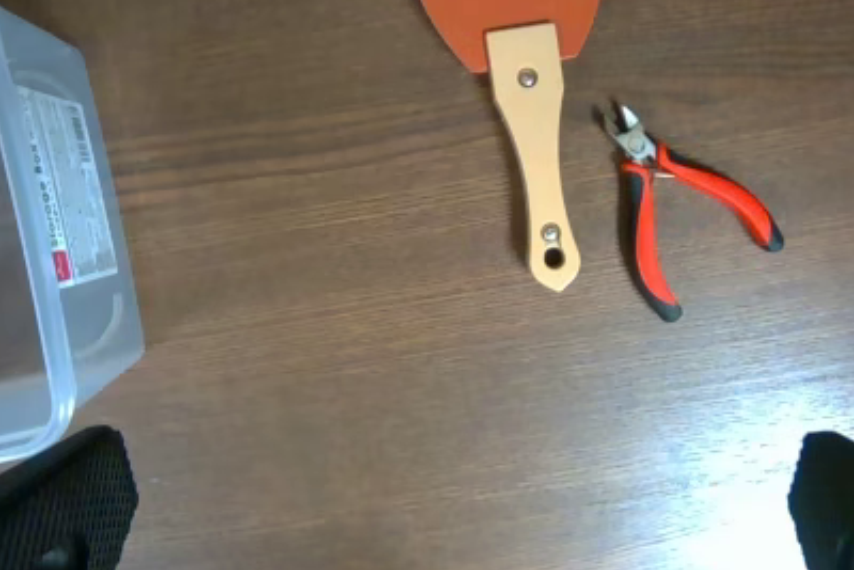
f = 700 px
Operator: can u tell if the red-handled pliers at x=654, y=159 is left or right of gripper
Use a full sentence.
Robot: Horizontally, the red-handled pliers at x=654, y=159 is offset from the gripper to the right.
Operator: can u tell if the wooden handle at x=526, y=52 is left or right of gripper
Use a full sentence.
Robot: Horizontally, the wooden handle at x=526, y=52 is offset from the gripper to the right.
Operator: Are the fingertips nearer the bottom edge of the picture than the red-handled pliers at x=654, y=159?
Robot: Yep.
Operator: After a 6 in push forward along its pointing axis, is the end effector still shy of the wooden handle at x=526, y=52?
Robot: Yep.
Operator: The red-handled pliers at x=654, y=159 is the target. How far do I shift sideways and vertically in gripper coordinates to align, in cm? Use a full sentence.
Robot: The alignment correction needed for the red-handled pliers at x=654, y=159 in the tool frame is 9.8 cm to the right and 5.0 cm down.
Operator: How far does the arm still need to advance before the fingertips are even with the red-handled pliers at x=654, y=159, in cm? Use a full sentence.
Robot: Along the tool axis, the red-handled pliers at x=654, y=159 sits beyond the tool tip by 25.5 cm.
